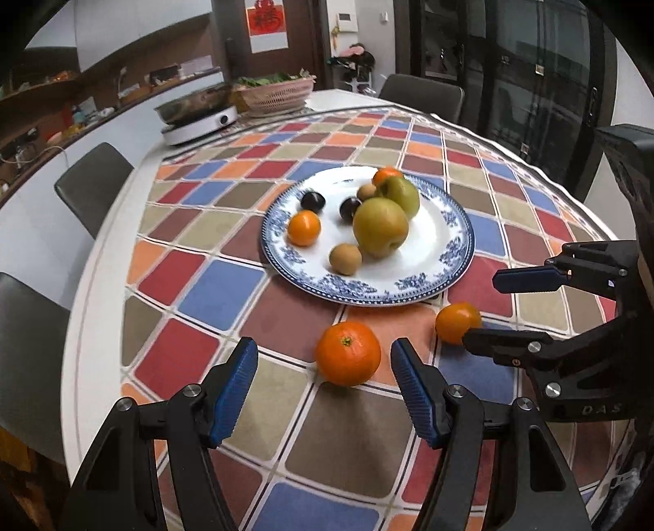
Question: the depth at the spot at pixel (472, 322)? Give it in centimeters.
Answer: It's roughly 14.8 centimeters from the lens.

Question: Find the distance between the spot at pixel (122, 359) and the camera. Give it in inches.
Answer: 6.6 inches or so.

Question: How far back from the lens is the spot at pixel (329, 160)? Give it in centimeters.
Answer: 36.7 centimeters.

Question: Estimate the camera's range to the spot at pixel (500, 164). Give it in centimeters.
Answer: About 36.7 centimeters from the camera.

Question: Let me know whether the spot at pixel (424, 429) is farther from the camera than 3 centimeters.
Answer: yes

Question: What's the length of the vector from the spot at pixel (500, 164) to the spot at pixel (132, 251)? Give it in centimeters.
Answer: Straight line: 64.4 centimeters.

